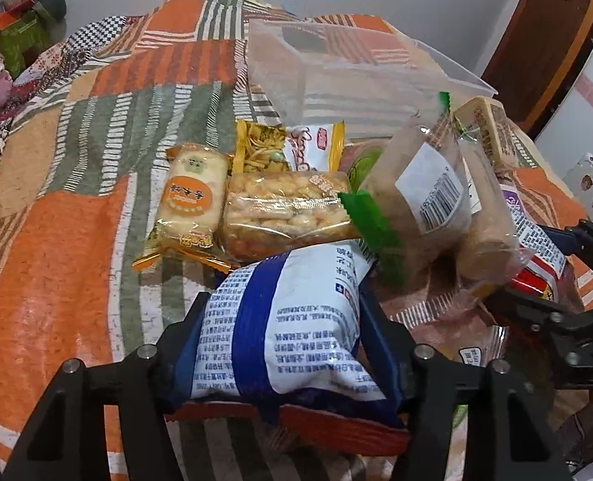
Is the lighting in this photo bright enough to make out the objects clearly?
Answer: Yes, it is well enough lit
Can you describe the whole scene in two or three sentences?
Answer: A black gripper is closed around a blue-and-white snack bag above a striped, patchwork-style cloth. Several other packaged snacks are piled just beyond it, in front of an empty clear plastic bin. Part of another black mechanical device is visible at the right edge.
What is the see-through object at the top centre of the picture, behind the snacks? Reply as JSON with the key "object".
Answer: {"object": "clear plastic container"}
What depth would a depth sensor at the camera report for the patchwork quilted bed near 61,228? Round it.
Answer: 15 cm
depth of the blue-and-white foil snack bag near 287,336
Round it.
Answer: 8 cm
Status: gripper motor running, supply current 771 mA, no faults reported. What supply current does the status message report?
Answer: 771 mA
